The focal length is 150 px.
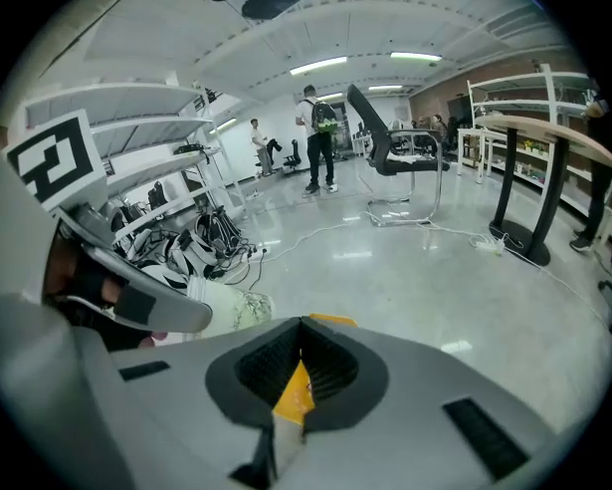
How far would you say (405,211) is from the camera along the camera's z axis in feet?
3.73

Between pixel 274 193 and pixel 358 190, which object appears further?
pixel 274 193

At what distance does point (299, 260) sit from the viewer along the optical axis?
37.60 inches

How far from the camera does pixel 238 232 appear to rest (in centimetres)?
143.2

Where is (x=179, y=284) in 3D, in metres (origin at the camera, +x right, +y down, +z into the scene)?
(-0.799, 0.251, 0.762)

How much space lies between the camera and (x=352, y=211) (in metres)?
1.35

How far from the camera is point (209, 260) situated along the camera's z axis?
106.9cm

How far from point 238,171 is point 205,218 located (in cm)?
466.6

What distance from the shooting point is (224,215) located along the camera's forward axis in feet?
3.98

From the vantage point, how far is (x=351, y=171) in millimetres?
2975

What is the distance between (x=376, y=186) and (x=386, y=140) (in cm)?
119.5

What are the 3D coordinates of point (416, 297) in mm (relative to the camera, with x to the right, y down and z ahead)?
(475, 223, 546)

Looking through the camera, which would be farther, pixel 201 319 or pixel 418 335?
pixel 418 335

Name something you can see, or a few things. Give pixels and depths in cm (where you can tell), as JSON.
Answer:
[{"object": "bin", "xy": [294, 391]}, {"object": "cup", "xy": [232, 310], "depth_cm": 13.6}]

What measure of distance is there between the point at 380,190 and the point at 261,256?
155.1cm

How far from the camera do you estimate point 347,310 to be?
0.60m

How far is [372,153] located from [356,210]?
0.52 m

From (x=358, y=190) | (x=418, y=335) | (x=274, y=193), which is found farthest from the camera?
(x=274, y=193)
